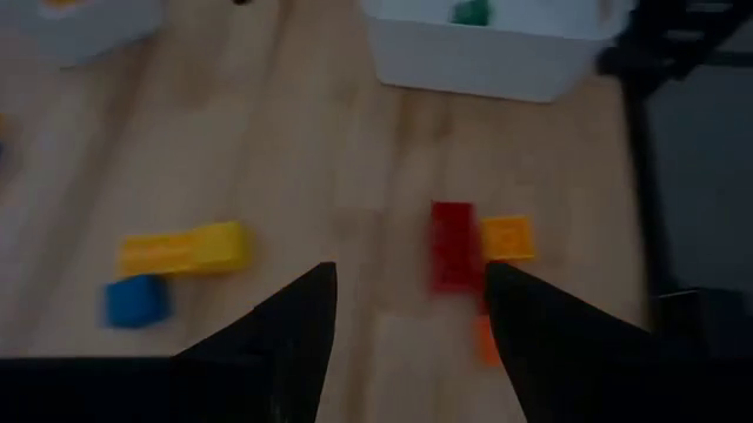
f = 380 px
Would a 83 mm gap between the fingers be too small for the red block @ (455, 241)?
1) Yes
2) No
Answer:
2) No
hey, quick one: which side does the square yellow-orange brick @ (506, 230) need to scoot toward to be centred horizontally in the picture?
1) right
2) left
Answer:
2) left
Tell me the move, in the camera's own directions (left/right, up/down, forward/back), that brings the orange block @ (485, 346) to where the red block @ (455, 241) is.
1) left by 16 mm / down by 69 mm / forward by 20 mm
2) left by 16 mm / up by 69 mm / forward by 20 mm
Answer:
2) left by 16 mm / up by 69 mm / forward by 20 mm
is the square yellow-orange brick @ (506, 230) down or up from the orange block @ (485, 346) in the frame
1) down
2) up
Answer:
2) up
